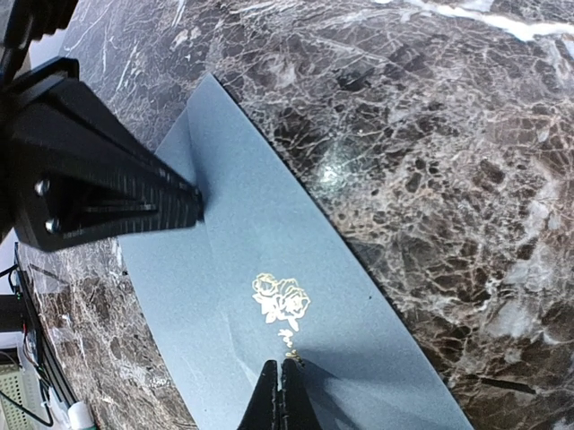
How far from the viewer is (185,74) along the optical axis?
0.482 feet

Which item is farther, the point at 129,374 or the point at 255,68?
the point at 129,374

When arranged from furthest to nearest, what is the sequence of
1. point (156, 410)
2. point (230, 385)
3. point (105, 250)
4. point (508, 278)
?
point (105, 250) > point (156, 410) > point (230, 385) > point (508, 278)

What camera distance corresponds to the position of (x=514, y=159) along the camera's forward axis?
0.210 feet

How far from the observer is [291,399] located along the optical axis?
2.68 inches

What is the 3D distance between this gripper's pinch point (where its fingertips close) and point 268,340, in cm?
1.2

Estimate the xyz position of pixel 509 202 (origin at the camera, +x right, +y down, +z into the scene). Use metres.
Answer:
(0.060, -0.003, 0.064)

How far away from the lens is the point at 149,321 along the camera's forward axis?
0.15 m

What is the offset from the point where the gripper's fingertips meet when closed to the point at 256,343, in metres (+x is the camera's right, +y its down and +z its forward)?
(-0.009, -0.006, 0.011)

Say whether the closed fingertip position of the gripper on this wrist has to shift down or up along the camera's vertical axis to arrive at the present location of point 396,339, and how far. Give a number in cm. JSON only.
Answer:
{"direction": "up", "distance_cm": 1.7}

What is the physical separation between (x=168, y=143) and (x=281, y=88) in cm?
6.9

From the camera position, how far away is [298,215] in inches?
3.92

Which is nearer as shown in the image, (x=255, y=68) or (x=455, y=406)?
(x=455, y=406)

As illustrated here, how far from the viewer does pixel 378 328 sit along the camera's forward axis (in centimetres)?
8.1

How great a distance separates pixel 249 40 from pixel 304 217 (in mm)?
85

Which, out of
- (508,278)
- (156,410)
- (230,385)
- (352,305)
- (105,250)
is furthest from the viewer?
(105,250)

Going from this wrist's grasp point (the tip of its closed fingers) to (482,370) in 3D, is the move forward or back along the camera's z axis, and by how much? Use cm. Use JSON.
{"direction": "back", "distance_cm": 3.0}

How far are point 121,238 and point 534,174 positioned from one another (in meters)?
0.20

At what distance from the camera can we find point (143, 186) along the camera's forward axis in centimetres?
10.4

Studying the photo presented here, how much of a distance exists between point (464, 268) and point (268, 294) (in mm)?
63

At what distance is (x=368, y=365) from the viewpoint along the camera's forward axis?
81 millimetres

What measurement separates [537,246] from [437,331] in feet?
0.12

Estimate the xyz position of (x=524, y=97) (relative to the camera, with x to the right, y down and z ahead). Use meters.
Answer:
(0.068, -0.033, 0.062)

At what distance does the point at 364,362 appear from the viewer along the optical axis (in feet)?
0.27

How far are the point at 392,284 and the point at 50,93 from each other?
138mm

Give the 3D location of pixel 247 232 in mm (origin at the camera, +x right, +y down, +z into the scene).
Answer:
(-11, 6, 111)
